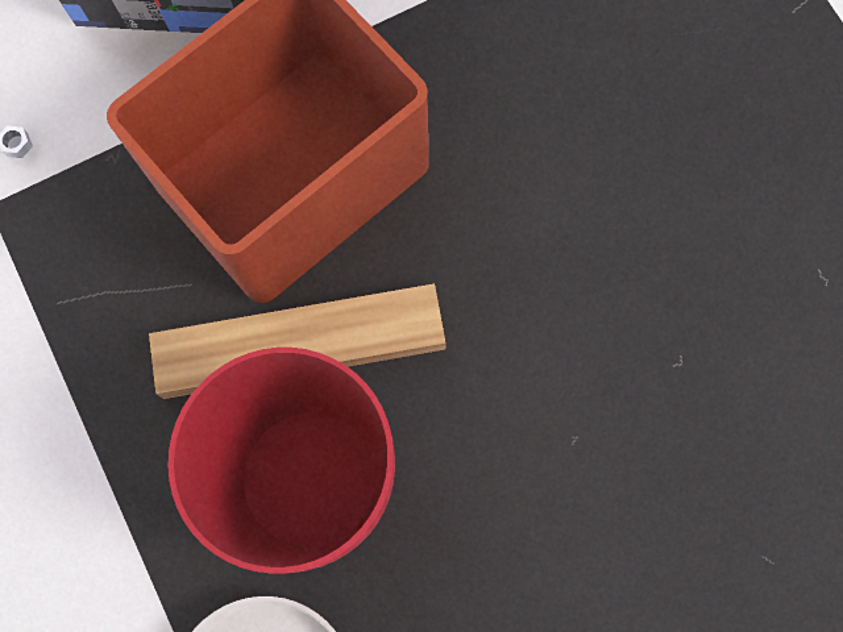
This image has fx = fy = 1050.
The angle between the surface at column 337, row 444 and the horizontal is 0 deg.
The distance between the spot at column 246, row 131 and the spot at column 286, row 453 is 11.4 cm.
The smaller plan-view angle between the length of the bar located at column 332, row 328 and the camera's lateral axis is 10 deg.
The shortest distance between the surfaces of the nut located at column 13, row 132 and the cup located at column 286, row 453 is 12.9 cm.
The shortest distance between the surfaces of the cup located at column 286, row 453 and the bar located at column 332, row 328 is 1.2 cm.
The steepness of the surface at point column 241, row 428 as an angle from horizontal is 80 deg.
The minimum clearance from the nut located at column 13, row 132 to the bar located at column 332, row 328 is 8.3 cm.
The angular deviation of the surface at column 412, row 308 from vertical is 90 deg.
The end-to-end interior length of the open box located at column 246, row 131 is 7.3 cm.
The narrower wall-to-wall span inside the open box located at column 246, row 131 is 5.6 cm.
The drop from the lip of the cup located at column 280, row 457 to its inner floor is 6.3 cm.
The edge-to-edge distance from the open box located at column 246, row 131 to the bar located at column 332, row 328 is 0.6 cm.
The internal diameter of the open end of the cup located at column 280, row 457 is 5.5 cm.
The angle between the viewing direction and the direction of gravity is 14 deg.
